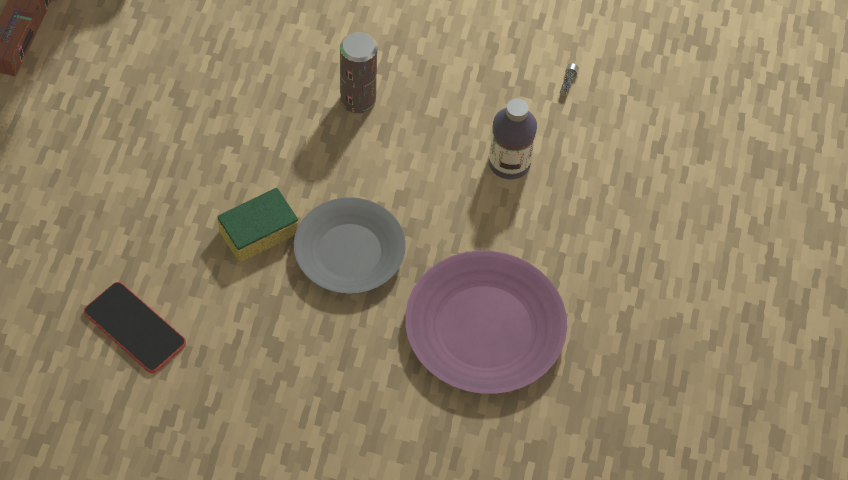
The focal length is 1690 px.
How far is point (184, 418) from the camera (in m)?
2.230
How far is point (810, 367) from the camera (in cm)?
230.5
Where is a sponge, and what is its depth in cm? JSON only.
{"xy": [258, 224], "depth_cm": 234.1}
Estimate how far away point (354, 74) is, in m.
2.408
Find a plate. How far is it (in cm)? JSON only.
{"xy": [486, 322], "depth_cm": 231.7}
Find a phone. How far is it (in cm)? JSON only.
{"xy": [135, 327], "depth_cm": 228.8}
